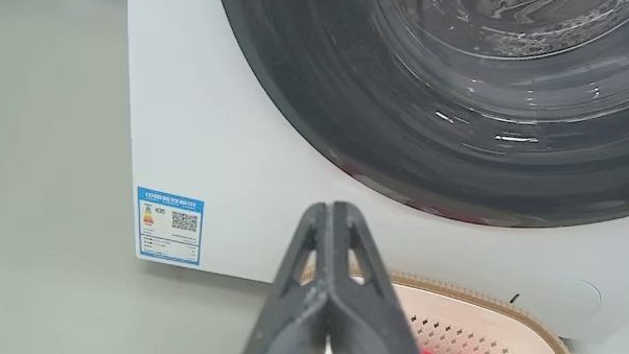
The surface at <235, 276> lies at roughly 0.602 meters from the camera.
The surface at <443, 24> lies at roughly 0.408 meters from the camera.
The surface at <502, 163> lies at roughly 0.430 meters from the camera.
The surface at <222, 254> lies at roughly 0.575 meters from the camera.
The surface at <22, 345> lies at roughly 0.515 meters from the camera.
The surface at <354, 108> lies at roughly 0.414 meters from the camera.
